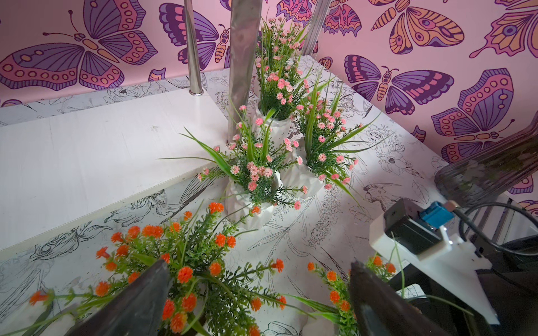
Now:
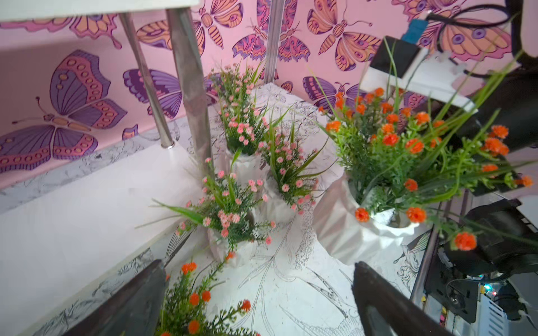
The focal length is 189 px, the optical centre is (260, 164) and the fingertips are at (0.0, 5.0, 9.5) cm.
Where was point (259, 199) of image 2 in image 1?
[293, 160]
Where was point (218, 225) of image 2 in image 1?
[244, 178]
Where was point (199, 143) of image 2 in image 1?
[235, 88]
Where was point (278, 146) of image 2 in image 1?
[319, 112]
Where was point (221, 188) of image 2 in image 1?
[253, 140]
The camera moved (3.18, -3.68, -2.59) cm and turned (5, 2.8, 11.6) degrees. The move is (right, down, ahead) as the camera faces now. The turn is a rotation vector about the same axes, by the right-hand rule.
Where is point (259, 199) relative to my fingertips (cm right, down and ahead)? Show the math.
Match in image 1: (293, 160)
Lens distortion: small, but non-square pixels can throw off triangulation
Depth by eye ≈ 27.5 cm
Right of the camera ≈ -0.2 cm
Down from the camera ≈ 4.8 cm
Offset = (right, down, depth) − fingertips = (-0.2, 4.8, 27.5) − (0.0, 5.0, 9.5) = (-0.2, -0.2, 18.0) cm
Between the fingers? no
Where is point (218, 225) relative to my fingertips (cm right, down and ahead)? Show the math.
Match in image 1: (244, 178)
Lens distortion: small, but non-square pixels can throw off triangulation
Depth by eye ≈ 25.9 cm
Right of the camera ≈ -5.8 cm
Down from the camera ≈ 7.9 cm
Offset = (right, down, depth) − fingertips = (-5.8, 7.9, 25.9) − (0.0, 5.0, 9.5) = (-5.8, 2.9, 16.4) cm
Between the fingers? no
